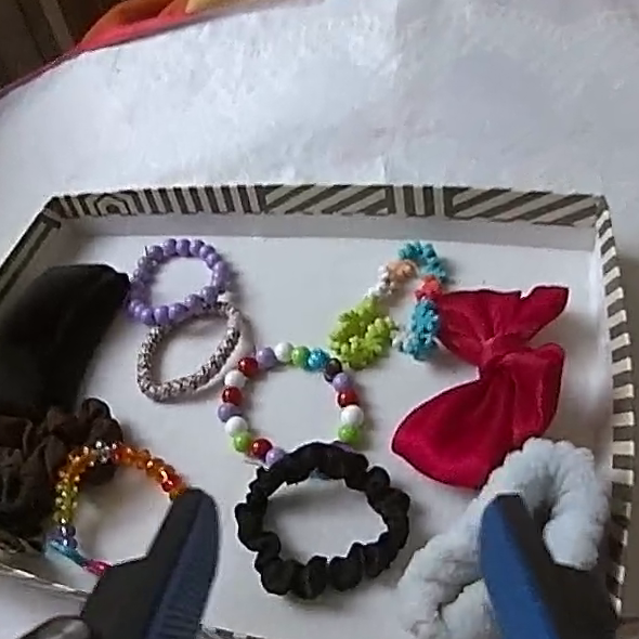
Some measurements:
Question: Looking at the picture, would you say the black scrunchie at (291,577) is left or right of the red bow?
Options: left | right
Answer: left

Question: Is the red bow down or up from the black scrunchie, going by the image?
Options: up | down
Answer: up

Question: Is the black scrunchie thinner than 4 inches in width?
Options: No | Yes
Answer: Yes

